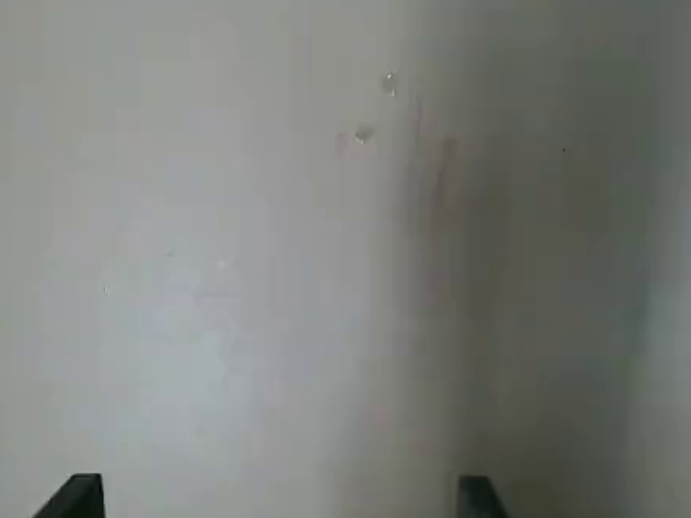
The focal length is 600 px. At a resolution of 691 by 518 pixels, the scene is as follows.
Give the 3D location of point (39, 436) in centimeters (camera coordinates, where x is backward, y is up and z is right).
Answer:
(-60.6, -18.7, -32.3)

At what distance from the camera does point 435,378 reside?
61.0cm

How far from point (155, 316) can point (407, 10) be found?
381 mm

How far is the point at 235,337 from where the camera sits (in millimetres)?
599

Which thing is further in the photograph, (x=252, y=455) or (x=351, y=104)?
(x=252, y=455)

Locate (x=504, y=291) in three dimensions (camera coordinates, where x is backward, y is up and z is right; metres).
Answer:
(-0.601, -0.033, 0.157)

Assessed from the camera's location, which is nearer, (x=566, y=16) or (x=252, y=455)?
(x=566, y=16)

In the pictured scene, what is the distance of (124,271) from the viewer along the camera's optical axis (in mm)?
588

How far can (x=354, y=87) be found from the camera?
1.885ft

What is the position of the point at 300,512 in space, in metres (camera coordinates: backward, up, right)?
(-0.623, -0.270, -0.048)

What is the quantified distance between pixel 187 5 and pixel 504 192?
0.347 metres

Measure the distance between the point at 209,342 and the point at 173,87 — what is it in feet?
0.822

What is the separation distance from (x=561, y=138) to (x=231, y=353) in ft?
1.261

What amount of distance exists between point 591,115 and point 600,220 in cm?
10.0

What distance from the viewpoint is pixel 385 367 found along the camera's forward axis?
607 mm

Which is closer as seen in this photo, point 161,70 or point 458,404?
point 161,70

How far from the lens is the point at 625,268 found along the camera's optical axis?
60.2cm

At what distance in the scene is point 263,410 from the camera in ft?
1.998

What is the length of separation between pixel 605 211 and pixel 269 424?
395 mm

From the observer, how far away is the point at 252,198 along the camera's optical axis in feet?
1.916

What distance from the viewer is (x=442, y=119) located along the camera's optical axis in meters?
0.580
